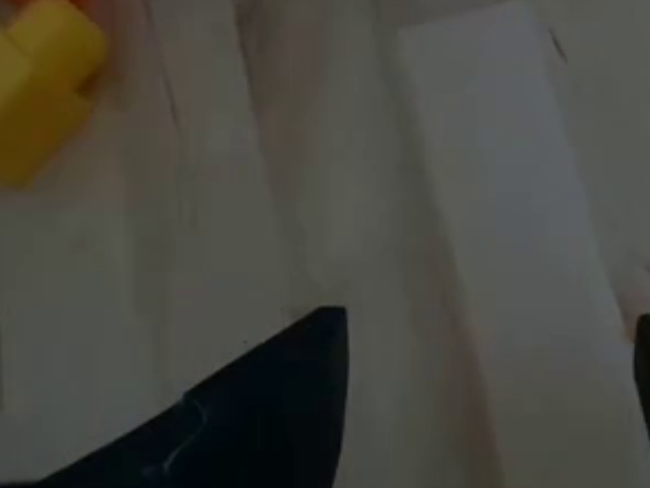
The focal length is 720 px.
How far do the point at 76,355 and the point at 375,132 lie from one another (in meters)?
0.113

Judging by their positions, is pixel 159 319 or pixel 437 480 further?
pixel 159 319

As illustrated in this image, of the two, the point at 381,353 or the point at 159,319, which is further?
the point at 159,319

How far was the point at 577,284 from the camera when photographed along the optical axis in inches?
7.66

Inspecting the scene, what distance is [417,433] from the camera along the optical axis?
0.199 m

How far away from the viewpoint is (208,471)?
6.3 centimetres

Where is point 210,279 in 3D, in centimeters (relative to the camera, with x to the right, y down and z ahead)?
(-3.4, 1.1, 22.6)

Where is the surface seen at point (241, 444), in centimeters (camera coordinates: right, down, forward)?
(-0.7, 1.8, 6.7)

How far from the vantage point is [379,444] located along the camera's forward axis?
201mm

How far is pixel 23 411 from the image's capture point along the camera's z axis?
0.234m

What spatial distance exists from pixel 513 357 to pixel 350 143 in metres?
0.081

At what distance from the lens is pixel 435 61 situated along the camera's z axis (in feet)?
0.722

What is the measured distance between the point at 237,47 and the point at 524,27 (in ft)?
0.306

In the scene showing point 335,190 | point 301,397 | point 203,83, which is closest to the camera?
point 301,397

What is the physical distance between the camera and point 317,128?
227 millimetres

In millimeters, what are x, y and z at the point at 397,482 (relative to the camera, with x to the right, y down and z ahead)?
(20, 65, 198)

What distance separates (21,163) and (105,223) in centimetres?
3.4

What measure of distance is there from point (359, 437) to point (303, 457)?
4.89 inches

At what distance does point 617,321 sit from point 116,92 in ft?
0.574

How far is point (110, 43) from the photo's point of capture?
0.254 meters

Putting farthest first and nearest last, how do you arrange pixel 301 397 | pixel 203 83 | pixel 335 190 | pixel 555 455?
pixel 203 83, pixel 335 190, pixel 555 455, pixel 301 397

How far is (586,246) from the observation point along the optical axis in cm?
19.6

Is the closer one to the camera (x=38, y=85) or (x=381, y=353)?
(x=381, y=353)
